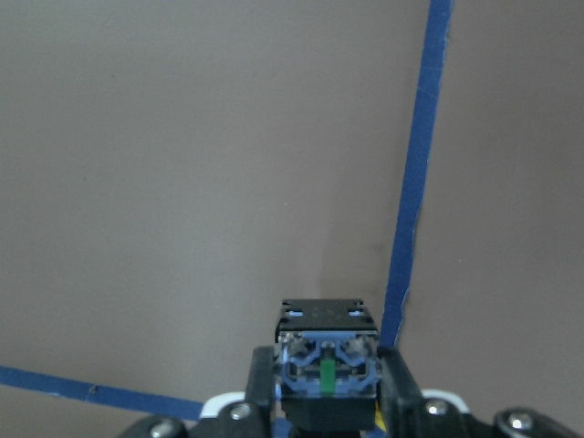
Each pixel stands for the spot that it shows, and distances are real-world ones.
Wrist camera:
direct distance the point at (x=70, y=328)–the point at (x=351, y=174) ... 15.8 cm
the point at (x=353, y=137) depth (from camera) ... 19.3 cm
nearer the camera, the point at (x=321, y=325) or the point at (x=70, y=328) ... the point at (x=321, y=325)
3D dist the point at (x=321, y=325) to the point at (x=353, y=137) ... 8.6 cm
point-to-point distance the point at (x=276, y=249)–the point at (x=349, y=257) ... 3.4 cm
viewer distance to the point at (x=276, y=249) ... 19.9 cm
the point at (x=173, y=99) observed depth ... 20.2 cm
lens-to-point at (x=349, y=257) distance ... 19.5 cm
